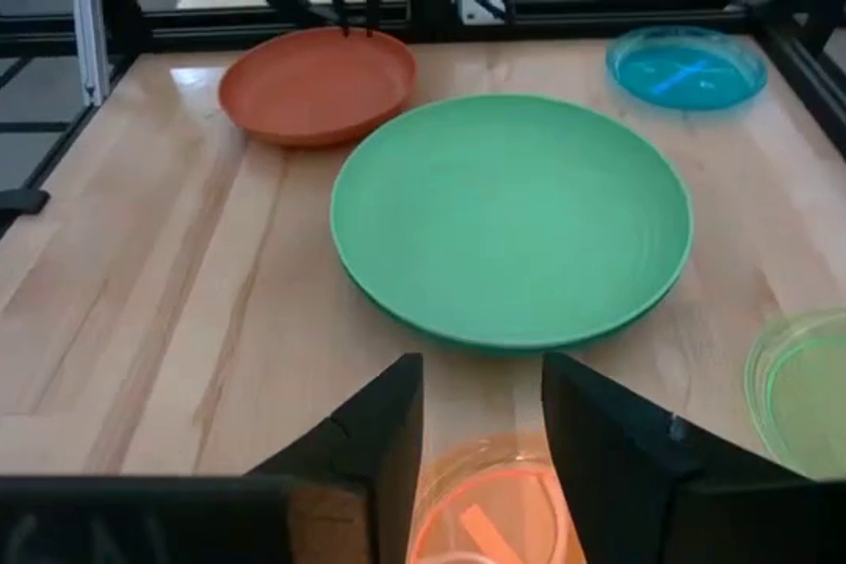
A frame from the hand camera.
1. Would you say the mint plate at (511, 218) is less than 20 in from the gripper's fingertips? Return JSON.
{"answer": true}
